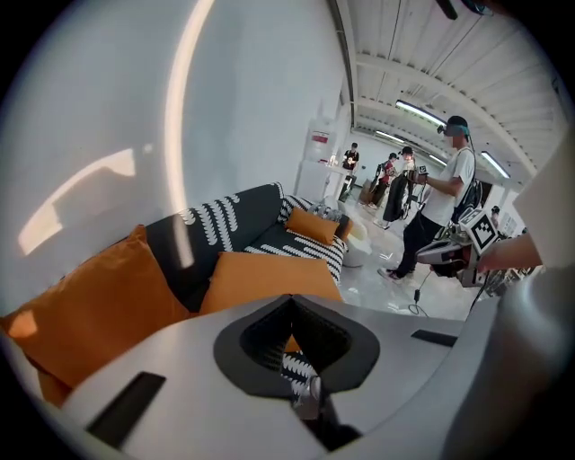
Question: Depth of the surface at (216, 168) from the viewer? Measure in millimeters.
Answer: Roughly 532 mm from the viewpoint.

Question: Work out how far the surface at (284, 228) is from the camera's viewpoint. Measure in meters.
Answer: The depth is 1.008 m.

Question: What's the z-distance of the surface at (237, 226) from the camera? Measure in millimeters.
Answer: Maybe 679 mm.

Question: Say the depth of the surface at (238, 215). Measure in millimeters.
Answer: It's 674 mm away.

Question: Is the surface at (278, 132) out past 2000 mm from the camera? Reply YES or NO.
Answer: NO

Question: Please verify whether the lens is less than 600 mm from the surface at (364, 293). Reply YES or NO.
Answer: NO

